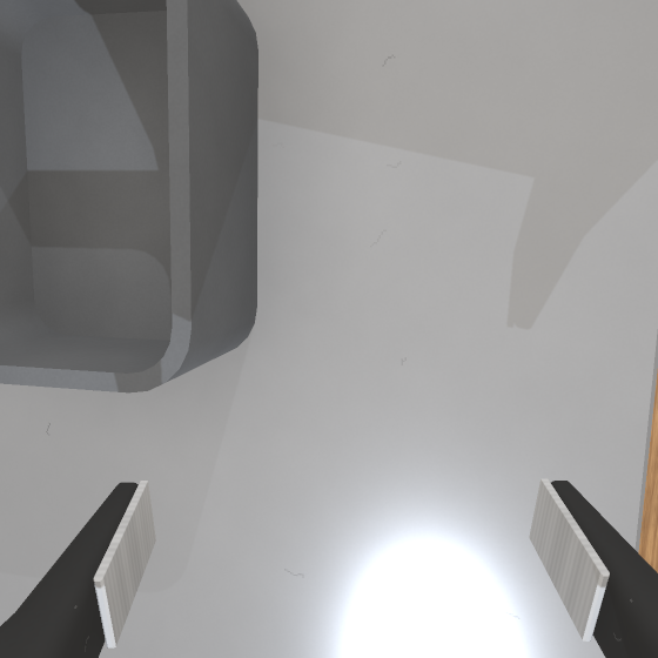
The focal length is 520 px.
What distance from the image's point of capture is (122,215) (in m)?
0.179

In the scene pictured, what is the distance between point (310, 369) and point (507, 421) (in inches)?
2.62

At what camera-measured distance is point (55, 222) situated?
7.24 inches

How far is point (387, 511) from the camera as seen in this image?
0.181 meters

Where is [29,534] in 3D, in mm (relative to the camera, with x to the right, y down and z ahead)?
(-118, 81, 207)

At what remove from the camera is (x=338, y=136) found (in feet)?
0.548

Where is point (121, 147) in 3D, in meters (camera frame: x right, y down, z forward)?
(-0.070, -0.061, 0.176)

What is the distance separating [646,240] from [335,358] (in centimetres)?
10.2

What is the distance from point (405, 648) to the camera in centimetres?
18.6

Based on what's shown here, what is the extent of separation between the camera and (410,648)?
0.610 feet

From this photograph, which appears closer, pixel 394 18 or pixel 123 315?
pixel 394 18

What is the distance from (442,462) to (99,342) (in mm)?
122

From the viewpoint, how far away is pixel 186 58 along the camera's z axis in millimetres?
119

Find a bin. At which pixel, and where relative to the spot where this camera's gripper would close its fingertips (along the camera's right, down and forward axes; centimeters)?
(116,189), offset (-7.6, -9.0, 5.4)

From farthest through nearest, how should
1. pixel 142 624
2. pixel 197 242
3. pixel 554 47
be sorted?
pixel 142 624 → pixel 554 47 → pixel 197 242

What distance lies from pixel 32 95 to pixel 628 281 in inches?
8.02

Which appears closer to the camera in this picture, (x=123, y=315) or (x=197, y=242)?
(x=197, y=242)

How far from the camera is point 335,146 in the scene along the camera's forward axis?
167mm
